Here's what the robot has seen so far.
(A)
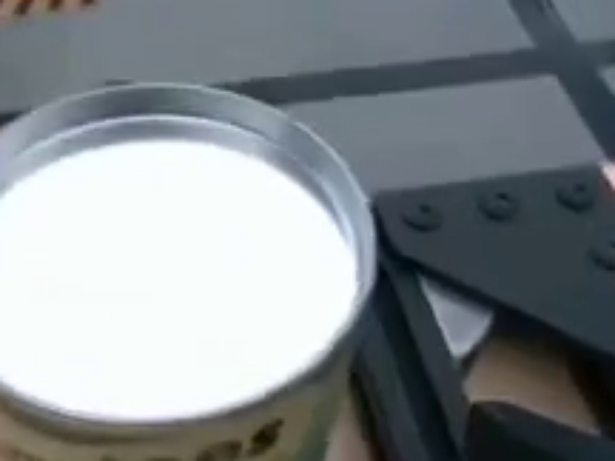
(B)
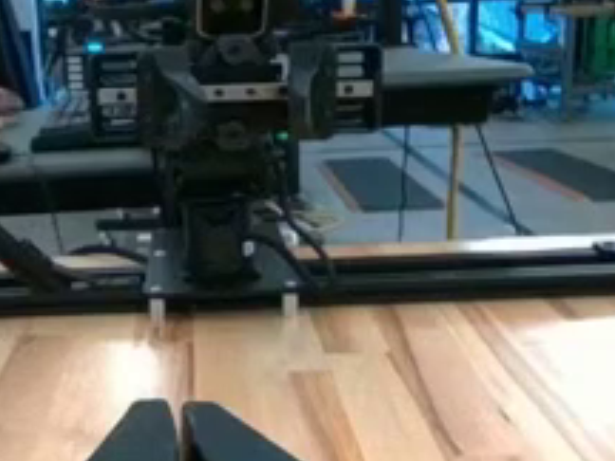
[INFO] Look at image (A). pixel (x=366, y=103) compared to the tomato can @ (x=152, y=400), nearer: the tomato can @ (x=152, y=400)
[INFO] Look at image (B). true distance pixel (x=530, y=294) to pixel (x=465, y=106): 41.2 centimeters
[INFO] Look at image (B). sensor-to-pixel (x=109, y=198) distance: 110.2 centimeters
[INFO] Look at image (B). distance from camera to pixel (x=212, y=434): 9.3 centimeters
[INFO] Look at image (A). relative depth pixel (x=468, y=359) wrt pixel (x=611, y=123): -135.1 centimeters
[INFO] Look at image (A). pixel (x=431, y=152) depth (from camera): 151.4 centimeters
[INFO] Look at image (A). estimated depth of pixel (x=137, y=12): 171.2 centimeters
